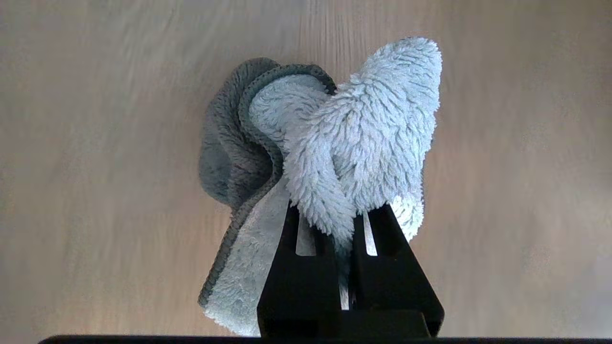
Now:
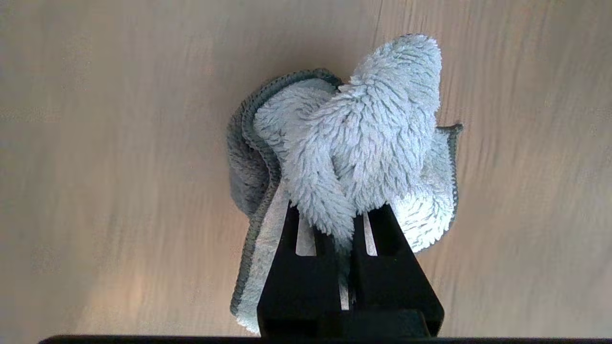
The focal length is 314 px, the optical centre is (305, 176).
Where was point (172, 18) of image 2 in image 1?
[109, 51]
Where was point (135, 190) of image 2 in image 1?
[82, 211]
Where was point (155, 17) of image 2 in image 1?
[92, 51]
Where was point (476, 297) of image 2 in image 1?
hidden
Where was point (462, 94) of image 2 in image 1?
hidden
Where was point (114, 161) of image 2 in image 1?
[59, 184]
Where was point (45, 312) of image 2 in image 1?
out of view
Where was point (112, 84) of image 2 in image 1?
[54, 112]
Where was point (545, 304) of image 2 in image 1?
[485, 288]
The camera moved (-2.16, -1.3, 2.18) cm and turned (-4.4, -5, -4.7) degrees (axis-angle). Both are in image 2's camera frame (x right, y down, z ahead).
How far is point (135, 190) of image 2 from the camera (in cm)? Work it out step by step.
Same point in image 1: (82, 211)
Lens distortion: small
Corrected for the turn = (82, 211) rotated by (4.4, 5, 4.7) degrees = (121, 169)
Shift in y = 169 - 190 = -21 px
Pixels from centre = 169 - 176 = -7 px
Depth = (focal length × move down - pixels from centre × move ahead) / shift = (314 × (-1.3) - (-7) × 2.18) / (-21) = (-408.2 - (-15.26)) / (-21) = -392.94 / (-21) = 18.7 cm
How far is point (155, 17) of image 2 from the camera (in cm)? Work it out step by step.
Same point in image 1: (92, 51)
Lens distortion: small
Corrected for the turn = (92, 51) rotated by (4.4, 5, 4.7) degrees = (135, 14)
Shift in x = 135 - 155 = -20 px
Pixels from centre = 135 - 305 = -170 px
Depth = (focal length × move right - pixels from centre × move ahead) / shift = (314 × (-2.16) - (-170) × 2.18) / (-20) = (-678.24 - (-370.6)) / (-20) = -307.64 / (-20) = 15.4 cm
